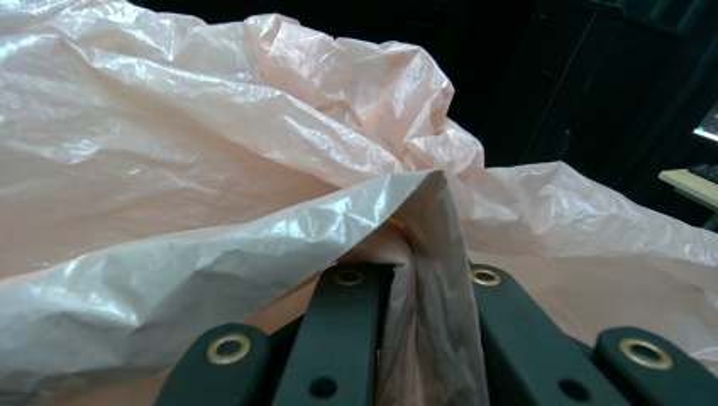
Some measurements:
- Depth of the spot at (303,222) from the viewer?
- approximately 0.075 meters
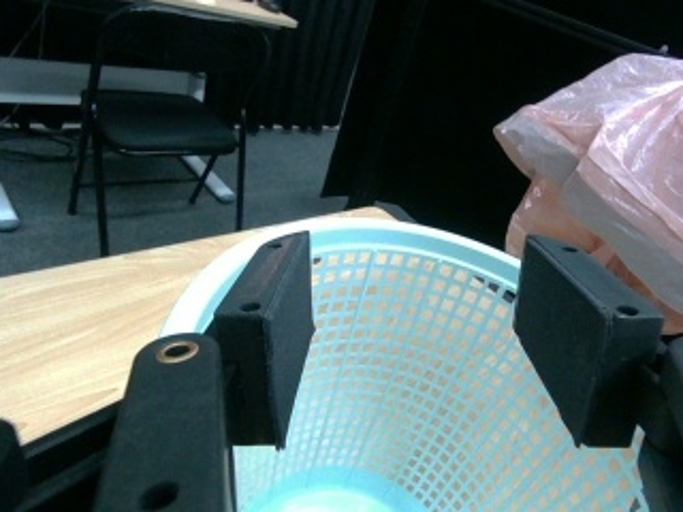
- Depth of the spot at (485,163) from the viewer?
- approximately 1.538 meters
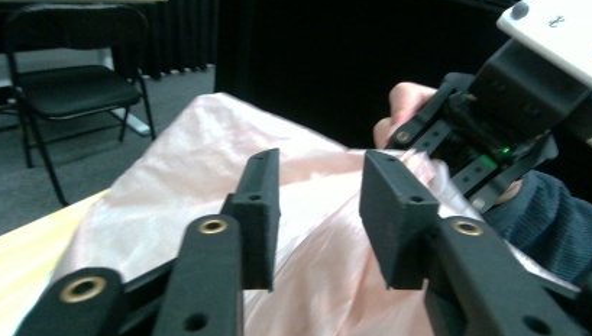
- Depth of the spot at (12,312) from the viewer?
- approximately 0.392 meters
